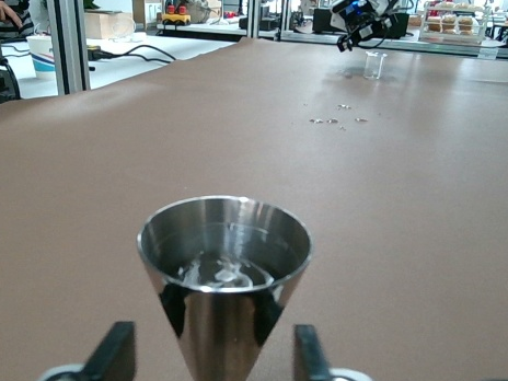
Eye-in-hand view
how much sideways and how much vertical for the gripper to target the small silver jigger at [226, 257]
Just 6mm right and 44mm up.
